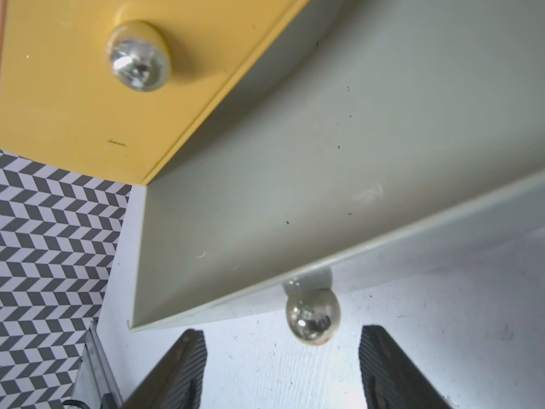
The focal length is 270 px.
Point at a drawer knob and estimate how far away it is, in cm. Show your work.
Pixel: (136, 48)
Edge pixels: (110, 64), (168, 48)
Size in the image = √((168 − 110)² + (64 − 48)²) = 60 px
Physical size ≈ 1.8 cm
Distance from the camera = focal length × physical size ÷ size in the image = 270 × 1.8 ÷ 60 = 8.1 cm
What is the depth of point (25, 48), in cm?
9.2
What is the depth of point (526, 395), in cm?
10.0
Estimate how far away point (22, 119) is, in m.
0.121
